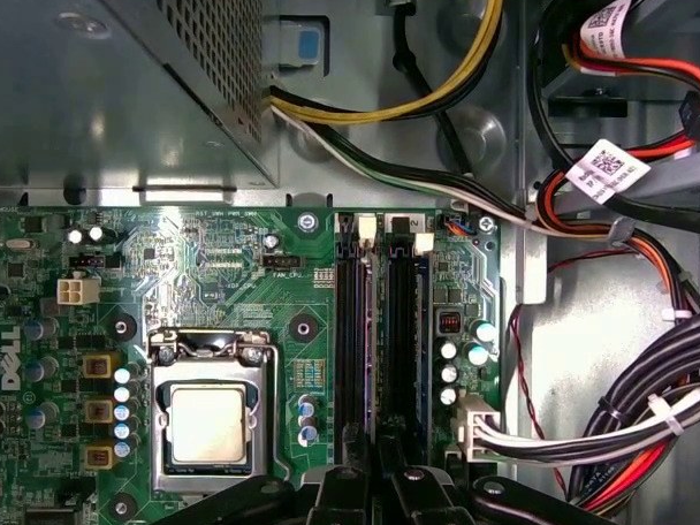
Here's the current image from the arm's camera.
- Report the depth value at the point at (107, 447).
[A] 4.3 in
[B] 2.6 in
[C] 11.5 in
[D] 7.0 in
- [D]
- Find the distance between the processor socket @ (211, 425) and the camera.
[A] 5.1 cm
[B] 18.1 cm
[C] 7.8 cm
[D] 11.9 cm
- [B]
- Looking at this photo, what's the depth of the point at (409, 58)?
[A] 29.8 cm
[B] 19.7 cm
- [B]
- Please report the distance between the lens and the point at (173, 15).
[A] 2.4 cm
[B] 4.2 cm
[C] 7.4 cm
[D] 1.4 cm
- [C]
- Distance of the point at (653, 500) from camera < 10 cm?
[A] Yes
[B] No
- [B]
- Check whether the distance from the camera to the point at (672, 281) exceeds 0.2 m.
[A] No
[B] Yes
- [A]
